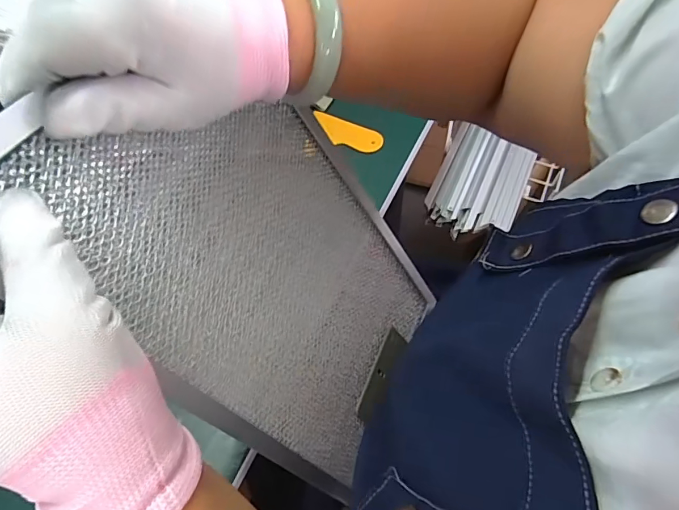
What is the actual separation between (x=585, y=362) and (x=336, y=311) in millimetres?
183

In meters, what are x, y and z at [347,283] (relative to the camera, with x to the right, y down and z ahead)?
(0.006, 0.024, 0.360)

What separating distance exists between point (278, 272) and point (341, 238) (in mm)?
78

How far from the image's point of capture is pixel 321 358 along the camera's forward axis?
13.04 inches

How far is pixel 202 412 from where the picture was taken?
0.796ft

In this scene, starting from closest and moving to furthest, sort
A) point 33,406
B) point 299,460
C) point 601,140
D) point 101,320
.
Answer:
point 33,406 → point 101,320 → point 601,140 → point 299,460

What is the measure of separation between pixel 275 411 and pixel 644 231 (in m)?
0.23

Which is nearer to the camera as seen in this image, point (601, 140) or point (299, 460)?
point (601, 140)

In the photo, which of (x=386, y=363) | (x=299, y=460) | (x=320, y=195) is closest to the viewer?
(x=299, y=460)

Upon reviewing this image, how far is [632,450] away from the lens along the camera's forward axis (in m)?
0.16

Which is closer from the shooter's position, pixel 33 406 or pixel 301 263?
pixel 33 406

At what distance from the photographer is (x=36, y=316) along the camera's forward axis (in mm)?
149

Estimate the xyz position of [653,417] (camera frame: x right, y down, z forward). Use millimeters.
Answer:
(113, 59, 161)

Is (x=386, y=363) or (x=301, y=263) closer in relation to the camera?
(x=301, y=263)

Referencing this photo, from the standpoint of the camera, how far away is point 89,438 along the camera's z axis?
14.6cm

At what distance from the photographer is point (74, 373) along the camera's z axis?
0.15 meters

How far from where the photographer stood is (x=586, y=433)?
177mm

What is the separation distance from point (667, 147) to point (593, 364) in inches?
4.47

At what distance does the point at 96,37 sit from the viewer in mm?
170

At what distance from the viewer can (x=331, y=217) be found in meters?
0.34

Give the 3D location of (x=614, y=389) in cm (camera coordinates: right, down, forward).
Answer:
(11.3, 5.6, 18.3)

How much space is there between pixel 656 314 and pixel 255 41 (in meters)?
0.21

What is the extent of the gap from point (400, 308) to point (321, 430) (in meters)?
0.14
